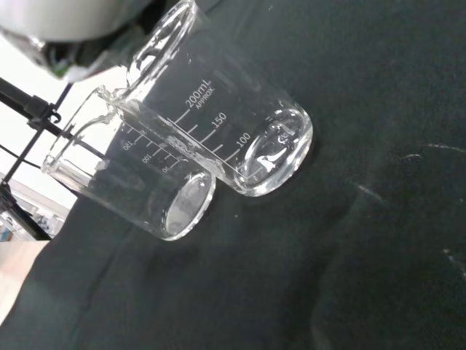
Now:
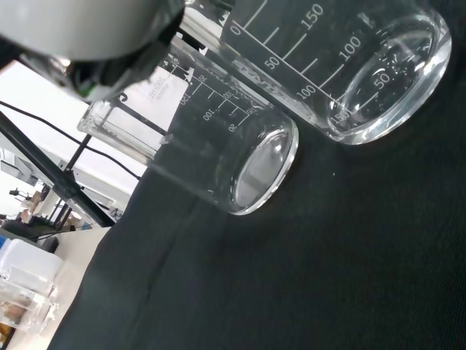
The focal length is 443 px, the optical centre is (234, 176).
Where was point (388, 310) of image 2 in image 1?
[258, 311]
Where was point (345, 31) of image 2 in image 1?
[241, 127]
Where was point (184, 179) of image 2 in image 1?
[125, 212]
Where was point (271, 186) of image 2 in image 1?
[194, 219]
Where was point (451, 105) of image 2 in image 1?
[307, 178]
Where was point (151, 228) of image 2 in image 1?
[90, 245]
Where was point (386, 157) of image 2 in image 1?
[269, 208]
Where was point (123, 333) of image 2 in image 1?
[66, 336]
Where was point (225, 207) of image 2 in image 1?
[157, 233]
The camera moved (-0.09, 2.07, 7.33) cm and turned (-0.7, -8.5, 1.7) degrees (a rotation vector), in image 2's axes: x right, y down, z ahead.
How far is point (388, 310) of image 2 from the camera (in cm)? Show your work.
Match in image 1: (258, 311)
Lens distortion: small
With the camera's turn undone = (258, 311) rotated by (0.7, 8.5, -1.7) degrees = (329, 306)
Disparity in x = 329 − 388 = -59 px
Pixels from centre = 329 − 234 = 95 px
Depth = (focal length × move right − pixels from centre × move ahead) / disparity = (443 × (-0.09) − 95 × 7.33) / (-59) = (-39.87 − 696.35) / (-59) = -736.22 / (-59) = 12.5 cm
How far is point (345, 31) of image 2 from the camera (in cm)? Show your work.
Match in image 1: (241, 127)
Lens distortion: small
With the camera's turn undone = (241, 127) rotated by (0.7, 8.5, -1.7) degrees = (306, 120)
Disparity in y = 120 − 31 = 89 px
Pixels from centre = 120 − 176 = -56 px
Depth = (focal length × move down − pixels from centre × move ahead) / disparity = (443 × 2.07 − (-56) × 7.33) / 89 = (917.01 − (-410.48)) / 89 = 1327.49 / 89 = 14.9 cm
